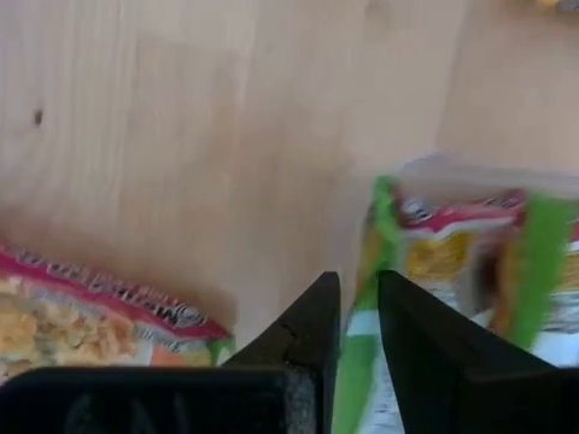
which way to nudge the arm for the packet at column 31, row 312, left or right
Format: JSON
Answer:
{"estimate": "left"}
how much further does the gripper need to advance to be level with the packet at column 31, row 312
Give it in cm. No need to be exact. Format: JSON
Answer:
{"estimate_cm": 3}
